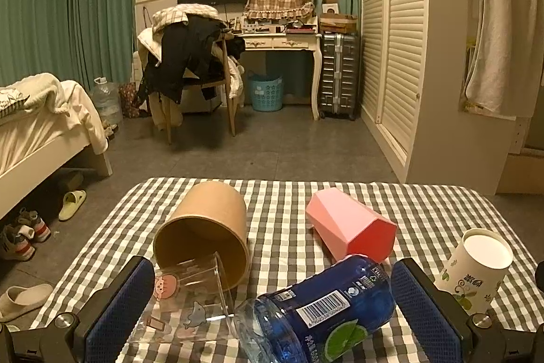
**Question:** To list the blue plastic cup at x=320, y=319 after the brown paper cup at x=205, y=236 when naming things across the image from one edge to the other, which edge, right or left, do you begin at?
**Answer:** Left

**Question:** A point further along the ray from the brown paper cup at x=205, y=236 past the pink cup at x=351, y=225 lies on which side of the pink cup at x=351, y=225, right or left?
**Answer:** Right

